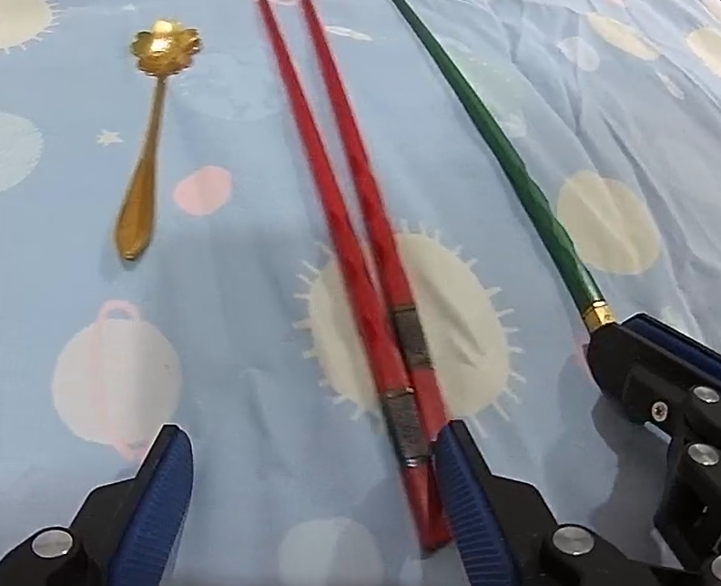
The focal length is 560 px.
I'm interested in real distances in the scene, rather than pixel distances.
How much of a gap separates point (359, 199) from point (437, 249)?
30mm

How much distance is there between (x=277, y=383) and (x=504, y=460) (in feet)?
0.206

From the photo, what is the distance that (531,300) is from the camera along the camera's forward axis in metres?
0.171

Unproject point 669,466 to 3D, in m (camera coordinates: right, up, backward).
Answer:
(0.070, -0.039, -0.109)

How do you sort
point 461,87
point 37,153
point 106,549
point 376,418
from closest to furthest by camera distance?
point 106,549 → point 376,418 → point 37,153 → point 461,87

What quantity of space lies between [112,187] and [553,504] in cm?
16.2

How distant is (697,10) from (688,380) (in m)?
0.375

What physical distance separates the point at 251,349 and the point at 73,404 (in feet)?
0.162

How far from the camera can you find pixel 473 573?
9.2 cm

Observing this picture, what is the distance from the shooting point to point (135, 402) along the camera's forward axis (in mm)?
131

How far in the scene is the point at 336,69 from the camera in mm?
215

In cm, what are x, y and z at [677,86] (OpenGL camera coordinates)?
(18.0, 11.4, -26.3)

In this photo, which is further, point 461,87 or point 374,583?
point 461,87

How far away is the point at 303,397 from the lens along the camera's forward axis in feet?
0.458

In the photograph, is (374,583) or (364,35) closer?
(374,583)

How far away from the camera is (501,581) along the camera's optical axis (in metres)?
0.078

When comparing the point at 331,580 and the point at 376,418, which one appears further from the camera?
the point at 376,418

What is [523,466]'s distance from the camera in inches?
5.48

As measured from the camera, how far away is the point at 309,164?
0.604 ft

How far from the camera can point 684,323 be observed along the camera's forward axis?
176 millimetres

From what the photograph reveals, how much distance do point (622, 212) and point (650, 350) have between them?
3.12 inches

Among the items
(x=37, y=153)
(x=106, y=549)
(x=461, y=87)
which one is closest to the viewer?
(x=106, y=549)

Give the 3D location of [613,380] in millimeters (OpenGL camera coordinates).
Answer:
(74, -25, -151)
